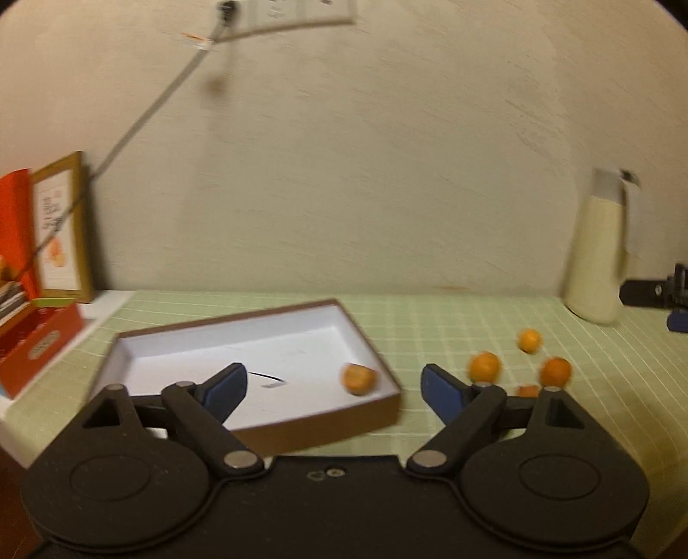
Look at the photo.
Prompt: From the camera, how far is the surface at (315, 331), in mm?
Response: 459 millimetres or so.

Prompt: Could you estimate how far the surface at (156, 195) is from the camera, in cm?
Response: The camera is 54.7 centimetres from the surface at (156, 195).

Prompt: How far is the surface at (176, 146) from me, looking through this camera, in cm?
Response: About 50.6 centimetres from the camera.

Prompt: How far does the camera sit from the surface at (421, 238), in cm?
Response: 54.2 centimetres, roughly.

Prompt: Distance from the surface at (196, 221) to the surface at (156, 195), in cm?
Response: Close to 11.0 centimetres.

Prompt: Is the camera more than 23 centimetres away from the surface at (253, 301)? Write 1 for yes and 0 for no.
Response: 1

